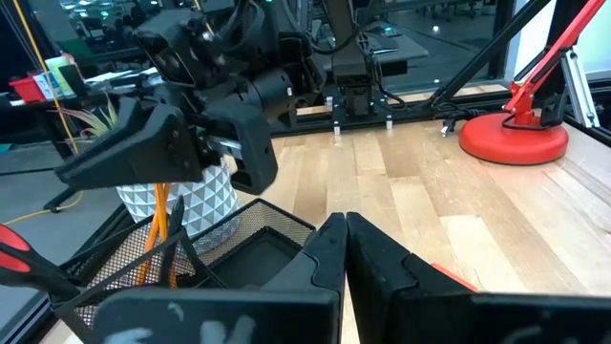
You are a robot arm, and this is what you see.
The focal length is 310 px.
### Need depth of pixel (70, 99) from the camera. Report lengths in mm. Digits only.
1851

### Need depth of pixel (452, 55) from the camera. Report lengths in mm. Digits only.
3250

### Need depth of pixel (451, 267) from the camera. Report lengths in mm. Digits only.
315

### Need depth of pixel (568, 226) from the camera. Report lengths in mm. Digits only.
336

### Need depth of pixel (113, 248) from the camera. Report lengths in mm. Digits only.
276

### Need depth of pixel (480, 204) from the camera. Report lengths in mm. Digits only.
389

